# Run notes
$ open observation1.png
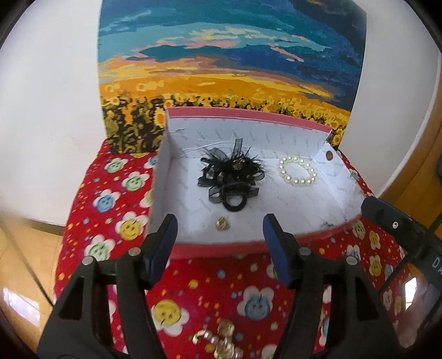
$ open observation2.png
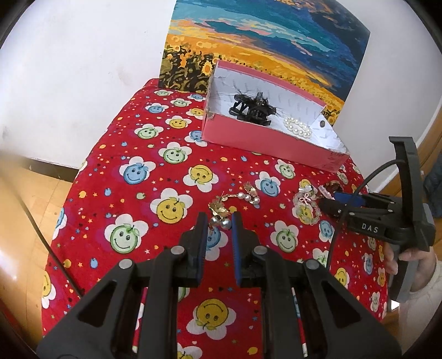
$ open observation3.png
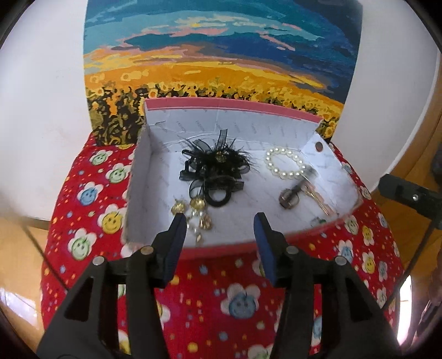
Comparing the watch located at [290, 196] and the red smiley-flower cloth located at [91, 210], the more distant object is the watch.
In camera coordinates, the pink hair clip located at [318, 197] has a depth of 227 millimeters.
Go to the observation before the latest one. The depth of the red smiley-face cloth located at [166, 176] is 179 millimeters.
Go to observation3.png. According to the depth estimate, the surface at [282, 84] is 236 millimeters from the camera.
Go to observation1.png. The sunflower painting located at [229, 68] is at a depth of 211 millimeters.
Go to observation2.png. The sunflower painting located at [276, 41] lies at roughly 267 millimeters from the camera.
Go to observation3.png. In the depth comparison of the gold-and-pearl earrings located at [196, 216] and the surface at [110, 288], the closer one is the surface at [110, 288].
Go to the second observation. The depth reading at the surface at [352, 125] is 446 millimeters.
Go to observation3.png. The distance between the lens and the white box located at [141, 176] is 179 millimeters.
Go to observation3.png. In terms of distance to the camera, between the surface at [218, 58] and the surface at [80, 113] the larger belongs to the surface at [80, 113].
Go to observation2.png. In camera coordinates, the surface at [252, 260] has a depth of 72 millimeters.
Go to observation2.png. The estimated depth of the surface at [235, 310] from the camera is 109 millimeters.
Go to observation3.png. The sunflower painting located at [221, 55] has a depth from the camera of 194 millimeters.
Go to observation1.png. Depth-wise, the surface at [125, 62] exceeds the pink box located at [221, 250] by 34 millimeters.
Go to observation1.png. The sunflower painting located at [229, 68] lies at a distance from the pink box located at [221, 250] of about 233 millimeters.
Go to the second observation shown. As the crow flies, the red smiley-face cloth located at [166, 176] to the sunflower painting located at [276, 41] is 358 millimeters.
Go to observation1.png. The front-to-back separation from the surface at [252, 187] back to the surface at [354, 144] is 170 millimeters.
